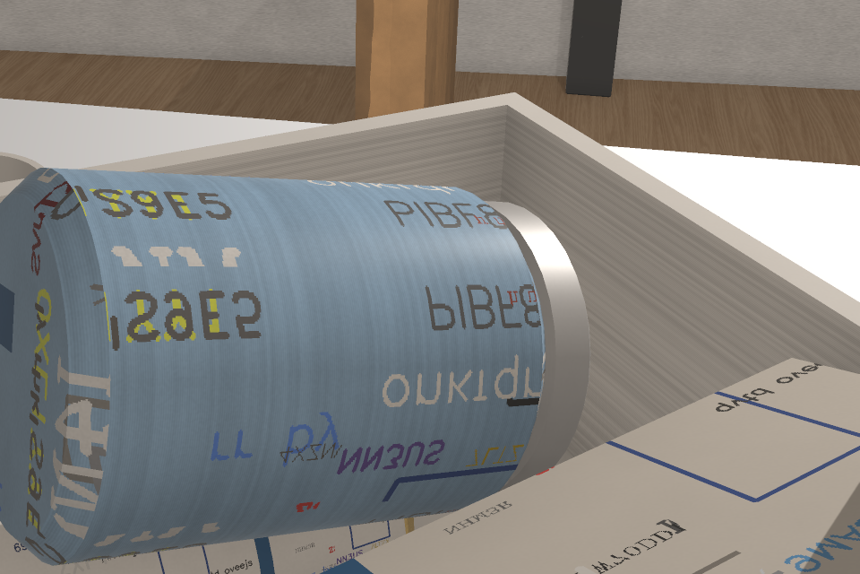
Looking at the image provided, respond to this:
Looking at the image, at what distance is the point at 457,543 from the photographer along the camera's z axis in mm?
255

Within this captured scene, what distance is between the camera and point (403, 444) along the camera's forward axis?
27.8cm

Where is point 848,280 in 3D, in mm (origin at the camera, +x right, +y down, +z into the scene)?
(199, -3, 589)

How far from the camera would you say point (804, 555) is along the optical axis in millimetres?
218

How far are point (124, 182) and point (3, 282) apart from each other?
0.038m

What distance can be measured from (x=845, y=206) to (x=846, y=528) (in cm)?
46.7

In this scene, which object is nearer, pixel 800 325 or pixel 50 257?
pixel 50 257

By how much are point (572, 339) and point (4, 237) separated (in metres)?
0.135

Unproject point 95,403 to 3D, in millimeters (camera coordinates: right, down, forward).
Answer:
(-64, 22, 236)

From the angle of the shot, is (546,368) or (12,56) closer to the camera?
(546,368)

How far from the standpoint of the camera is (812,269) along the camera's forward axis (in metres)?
0.597

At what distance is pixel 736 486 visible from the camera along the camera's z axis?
250 millimetres

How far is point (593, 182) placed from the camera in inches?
15.94

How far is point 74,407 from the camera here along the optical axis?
23.7cm

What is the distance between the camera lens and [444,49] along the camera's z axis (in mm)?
2095

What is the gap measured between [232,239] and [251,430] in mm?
40

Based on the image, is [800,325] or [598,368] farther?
[598,368]
